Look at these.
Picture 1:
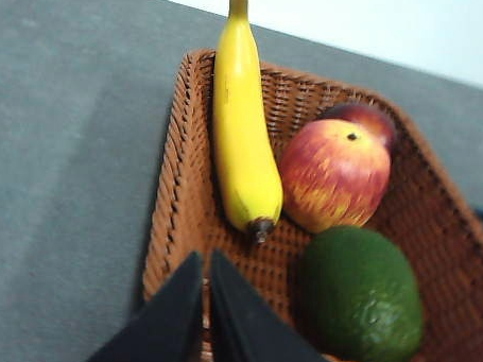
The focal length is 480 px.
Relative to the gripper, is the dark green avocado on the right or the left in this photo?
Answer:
Right.
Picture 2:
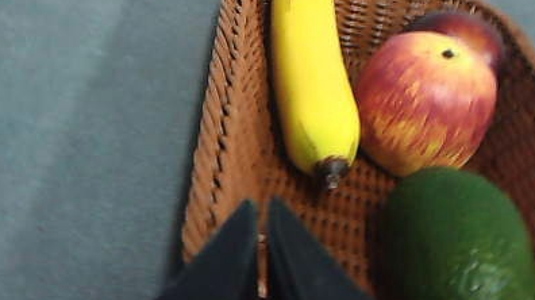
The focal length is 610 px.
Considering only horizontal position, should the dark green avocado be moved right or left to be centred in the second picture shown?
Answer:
Left.
